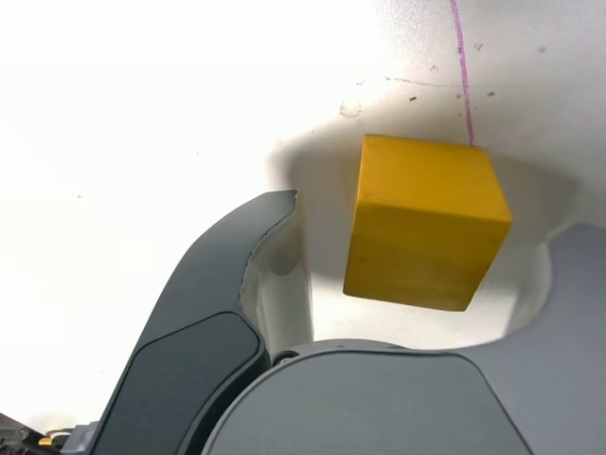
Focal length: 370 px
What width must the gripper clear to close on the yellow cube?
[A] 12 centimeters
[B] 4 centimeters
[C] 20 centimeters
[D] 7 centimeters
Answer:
B
